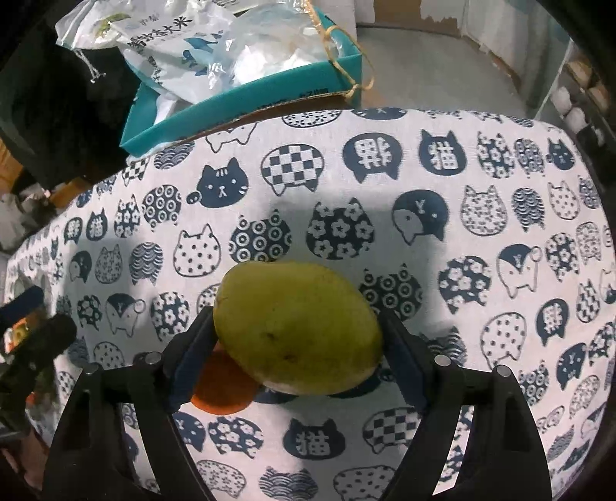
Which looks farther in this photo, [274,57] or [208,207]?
[274,57]

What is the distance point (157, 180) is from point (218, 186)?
0.193ft

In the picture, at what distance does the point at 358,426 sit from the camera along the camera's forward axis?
111mm

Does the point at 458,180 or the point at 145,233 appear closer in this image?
the point at 458,180

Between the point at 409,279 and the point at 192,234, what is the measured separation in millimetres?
149

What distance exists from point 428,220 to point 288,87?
0.730 feet

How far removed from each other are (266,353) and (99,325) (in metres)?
0.187

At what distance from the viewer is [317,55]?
0.717 feet

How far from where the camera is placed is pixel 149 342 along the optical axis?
0.147m

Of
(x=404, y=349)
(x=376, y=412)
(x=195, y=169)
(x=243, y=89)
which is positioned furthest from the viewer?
(x=243, y=89)

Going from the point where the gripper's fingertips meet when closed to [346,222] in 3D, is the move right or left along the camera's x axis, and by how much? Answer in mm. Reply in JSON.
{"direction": "right", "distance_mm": 29}

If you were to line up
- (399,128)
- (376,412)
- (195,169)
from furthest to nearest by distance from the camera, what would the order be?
(195,169), (399,128), (376,412)

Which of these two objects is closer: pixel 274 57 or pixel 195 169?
pixel 195 169

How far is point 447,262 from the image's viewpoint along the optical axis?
12.6 cm

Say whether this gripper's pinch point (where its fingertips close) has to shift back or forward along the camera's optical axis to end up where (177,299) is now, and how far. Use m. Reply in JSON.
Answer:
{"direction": "forward", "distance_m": 0.022}

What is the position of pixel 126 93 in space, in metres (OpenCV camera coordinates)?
(-0.334, -0.305, 0.296)

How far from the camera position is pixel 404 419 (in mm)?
106

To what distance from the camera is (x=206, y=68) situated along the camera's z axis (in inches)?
10.10

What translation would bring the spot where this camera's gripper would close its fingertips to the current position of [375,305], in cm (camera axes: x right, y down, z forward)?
(4.5, -0.4, 0.2)

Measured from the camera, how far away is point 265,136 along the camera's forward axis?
0.150 metres

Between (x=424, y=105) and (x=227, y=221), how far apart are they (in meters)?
0.814

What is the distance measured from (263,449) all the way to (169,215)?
0.596 ft

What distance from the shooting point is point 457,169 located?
129 mm

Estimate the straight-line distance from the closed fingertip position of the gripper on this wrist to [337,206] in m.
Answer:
0.069

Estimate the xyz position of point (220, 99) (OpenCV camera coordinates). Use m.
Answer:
(-0.091, -0.178, 0.232)

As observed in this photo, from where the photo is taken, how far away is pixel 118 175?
0.175 m

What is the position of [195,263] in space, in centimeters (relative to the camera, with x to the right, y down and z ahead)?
(-7.1, 1.0, 15.6)
